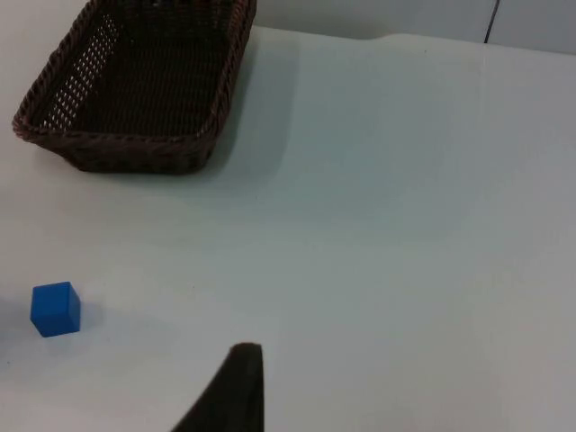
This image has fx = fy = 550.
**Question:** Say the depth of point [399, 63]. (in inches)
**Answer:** 27.0 inches.

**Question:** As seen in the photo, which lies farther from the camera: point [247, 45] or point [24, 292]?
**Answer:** Point [247, 45].

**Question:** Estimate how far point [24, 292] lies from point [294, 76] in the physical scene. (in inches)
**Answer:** 15.2 inches.

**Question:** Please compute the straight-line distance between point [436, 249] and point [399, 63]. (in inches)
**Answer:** 11.6 inches.

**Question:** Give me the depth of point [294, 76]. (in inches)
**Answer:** 26.2 inches.

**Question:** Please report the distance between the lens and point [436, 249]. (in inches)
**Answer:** 19.6 inches.

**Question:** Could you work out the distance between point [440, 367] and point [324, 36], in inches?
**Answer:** 18.7 inches.

